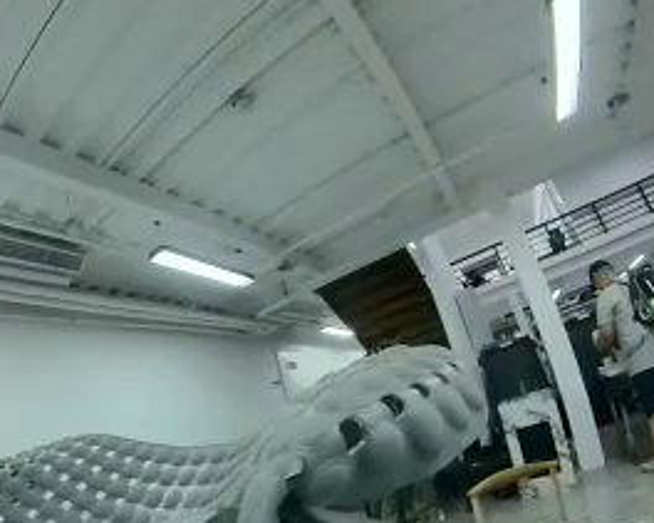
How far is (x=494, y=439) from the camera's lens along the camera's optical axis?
10.785ft

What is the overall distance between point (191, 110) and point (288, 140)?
0.73 meters

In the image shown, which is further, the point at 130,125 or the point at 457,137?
the point at 457,137

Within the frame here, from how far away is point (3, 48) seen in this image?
125.2 centimetres

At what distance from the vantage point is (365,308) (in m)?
4.91

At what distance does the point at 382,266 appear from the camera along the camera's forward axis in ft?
15.24

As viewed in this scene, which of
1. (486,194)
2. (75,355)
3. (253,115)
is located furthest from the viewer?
(486,194)

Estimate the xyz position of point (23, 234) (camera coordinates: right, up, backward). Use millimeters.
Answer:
(-2138, 273, -2161)

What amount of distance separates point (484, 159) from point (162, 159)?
2810 mm

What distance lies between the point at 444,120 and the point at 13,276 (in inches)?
138.57

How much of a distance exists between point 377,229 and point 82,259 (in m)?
2.93

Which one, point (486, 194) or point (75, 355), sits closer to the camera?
point (75, 355)

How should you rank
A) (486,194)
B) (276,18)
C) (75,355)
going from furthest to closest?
(486,194), (75,355), (276,18)

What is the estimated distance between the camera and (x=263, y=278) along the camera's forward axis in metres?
4.28

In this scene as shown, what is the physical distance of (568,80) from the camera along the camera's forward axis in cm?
219.5

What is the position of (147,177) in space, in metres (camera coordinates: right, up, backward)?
(-1.215, 0.616, -2.397)

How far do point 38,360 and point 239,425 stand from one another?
254.5 centimetres

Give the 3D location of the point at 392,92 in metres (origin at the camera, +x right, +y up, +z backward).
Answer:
(0.406, 1.012, -2.229)

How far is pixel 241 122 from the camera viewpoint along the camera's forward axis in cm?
228.2

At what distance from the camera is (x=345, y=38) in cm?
197.3

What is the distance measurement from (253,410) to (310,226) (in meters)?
2.63

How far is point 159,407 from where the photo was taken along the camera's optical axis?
3.44 metres

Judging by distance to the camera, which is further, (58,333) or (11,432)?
(58,333)
